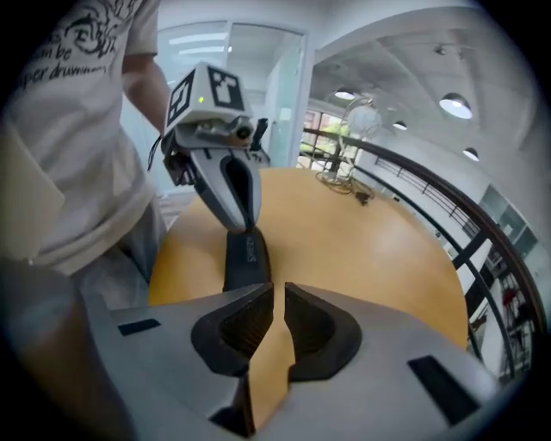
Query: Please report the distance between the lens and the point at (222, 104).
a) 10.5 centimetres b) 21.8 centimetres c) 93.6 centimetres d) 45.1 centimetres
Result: a
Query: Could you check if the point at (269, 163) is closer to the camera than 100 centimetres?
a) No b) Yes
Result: a
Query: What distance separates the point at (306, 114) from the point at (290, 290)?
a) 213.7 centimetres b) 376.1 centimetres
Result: a
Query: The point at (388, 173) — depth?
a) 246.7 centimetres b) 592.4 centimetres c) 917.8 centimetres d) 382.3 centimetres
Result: d
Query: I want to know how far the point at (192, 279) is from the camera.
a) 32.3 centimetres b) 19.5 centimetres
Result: b
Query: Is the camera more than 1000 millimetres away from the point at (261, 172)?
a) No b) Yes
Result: a
